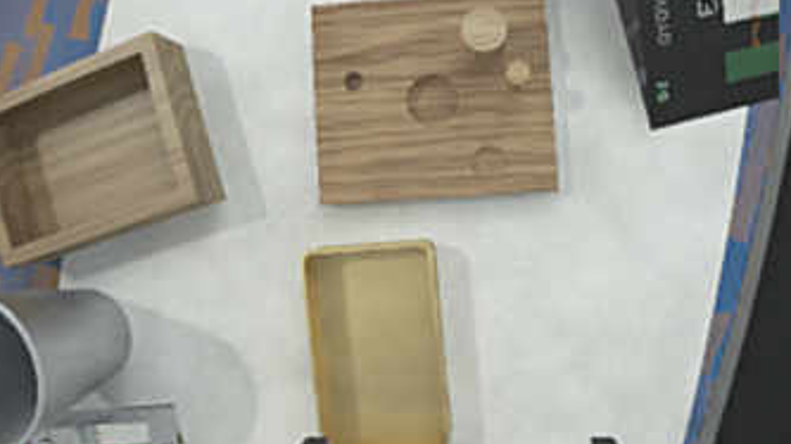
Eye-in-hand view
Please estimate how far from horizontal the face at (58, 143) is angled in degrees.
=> about 0°
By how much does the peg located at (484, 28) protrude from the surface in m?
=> about 0.034 m
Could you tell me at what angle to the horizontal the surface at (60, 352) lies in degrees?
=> about 84°
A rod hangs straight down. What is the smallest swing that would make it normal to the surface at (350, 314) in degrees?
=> about 0°
